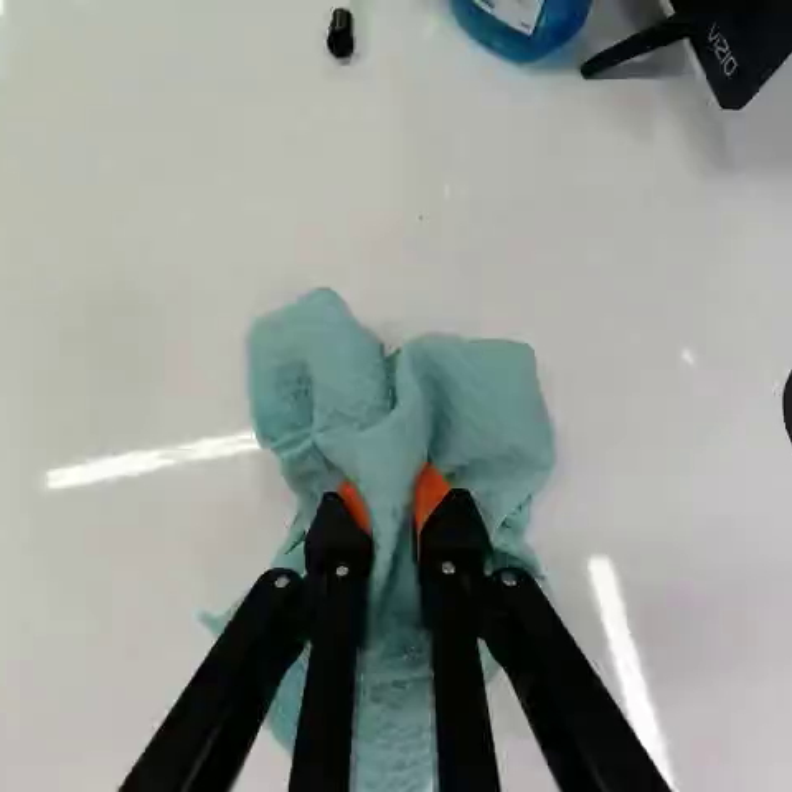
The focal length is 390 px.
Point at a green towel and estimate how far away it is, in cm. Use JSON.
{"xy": [363, 413], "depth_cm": 16.2}
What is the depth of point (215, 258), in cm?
24.2
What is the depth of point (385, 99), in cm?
26.5
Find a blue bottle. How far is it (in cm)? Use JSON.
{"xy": [520, 32], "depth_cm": 25.1}
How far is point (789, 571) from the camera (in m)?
0.203
